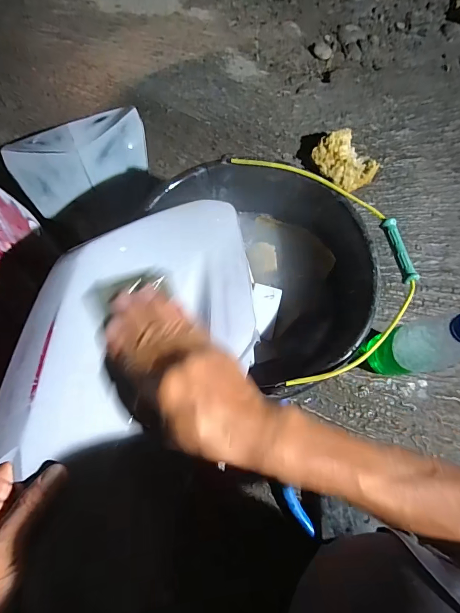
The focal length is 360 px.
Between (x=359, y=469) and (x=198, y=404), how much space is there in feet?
0.417

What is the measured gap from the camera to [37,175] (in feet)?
1.886

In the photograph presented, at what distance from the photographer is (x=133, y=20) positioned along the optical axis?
2.542 ft

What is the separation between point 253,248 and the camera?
49.6 centimetres

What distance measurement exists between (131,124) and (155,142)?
2.81 inches

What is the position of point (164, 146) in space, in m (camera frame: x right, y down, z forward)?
(-0.123, -0.303, 0.679)

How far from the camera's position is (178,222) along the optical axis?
38.4 centimetres

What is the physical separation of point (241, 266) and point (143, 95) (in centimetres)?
52.3

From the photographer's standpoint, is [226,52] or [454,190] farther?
[226,52]

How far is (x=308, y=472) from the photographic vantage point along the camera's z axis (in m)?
0.259

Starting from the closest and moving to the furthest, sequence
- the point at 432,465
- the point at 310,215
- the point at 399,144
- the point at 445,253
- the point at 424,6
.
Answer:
the point at 432,465, the point at 310,215, the point at 445,253, the point at 399,144, the point at 424,6

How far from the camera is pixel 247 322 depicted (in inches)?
14.97

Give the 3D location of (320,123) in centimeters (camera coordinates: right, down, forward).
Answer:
(17.7, -36.0, 70.6)

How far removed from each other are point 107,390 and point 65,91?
68.1 cm

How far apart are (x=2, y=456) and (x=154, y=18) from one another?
35.01 inches

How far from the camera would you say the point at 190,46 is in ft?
2.487

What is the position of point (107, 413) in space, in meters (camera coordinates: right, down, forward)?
(-0.102, 0.090, 0.301)

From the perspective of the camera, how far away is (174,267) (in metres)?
0.362

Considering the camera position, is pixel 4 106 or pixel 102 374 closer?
pixel 102 374

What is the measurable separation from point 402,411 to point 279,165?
402mm

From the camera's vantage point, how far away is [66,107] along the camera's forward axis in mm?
705

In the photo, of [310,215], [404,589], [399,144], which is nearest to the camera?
[404,589]

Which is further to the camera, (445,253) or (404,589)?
(445,253)
